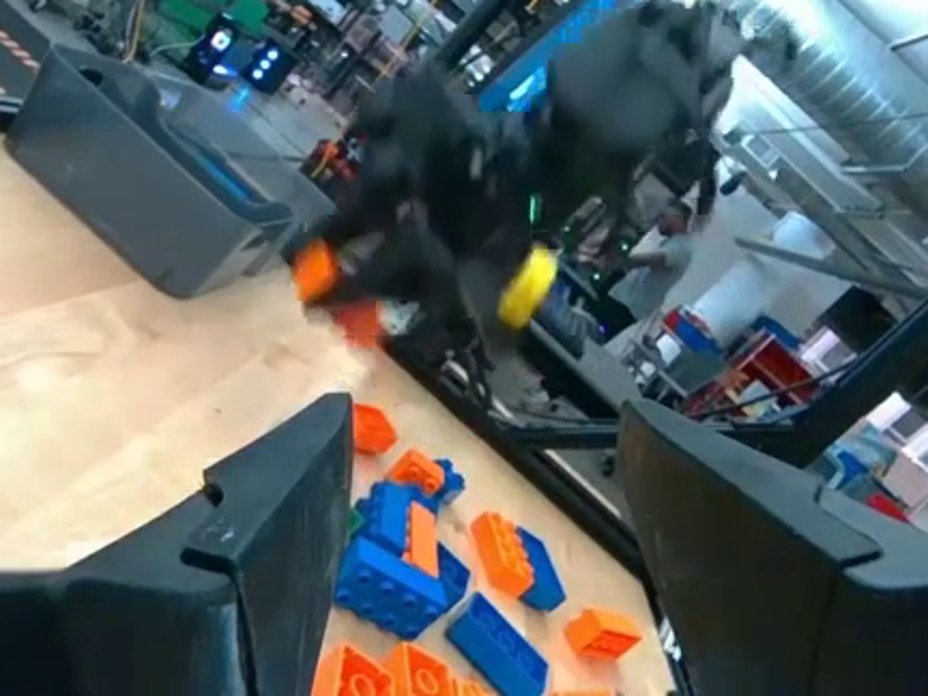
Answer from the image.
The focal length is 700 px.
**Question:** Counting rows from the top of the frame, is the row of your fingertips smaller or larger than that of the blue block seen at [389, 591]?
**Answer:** The row number is smaller for the fingertips.

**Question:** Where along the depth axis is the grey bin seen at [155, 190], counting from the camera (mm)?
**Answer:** Around 498 millimeters.

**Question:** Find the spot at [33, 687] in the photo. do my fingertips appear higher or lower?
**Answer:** In the photo, the fingertips appear higher than the spot at [33, 687].

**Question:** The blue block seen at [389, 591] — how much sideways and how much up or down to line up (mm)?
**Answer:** Slide 25 millimeters to the left and 213 millimeters down.

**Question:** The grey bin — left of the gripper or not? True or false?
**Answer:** true

